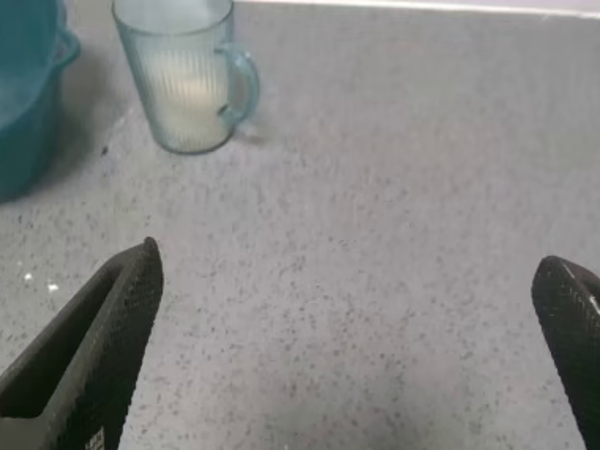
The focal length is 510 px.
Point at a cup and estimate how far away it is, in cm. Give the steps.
Location: (182, 71)
Endpoints: (135, 85), (243, 49)
Size in the image = sqrt((243 - 135)**2 + (85 - 49)**2) = 114 px
Actual size ~ 8.5 cm
Distance from the camera = focal length * actual size / size in the image = 510 * 8.5 / 114 = 38.0 cm
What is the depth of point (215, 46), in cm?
35.7
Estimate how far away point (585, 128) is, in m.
0.472
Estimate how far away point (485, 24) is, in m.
0.565
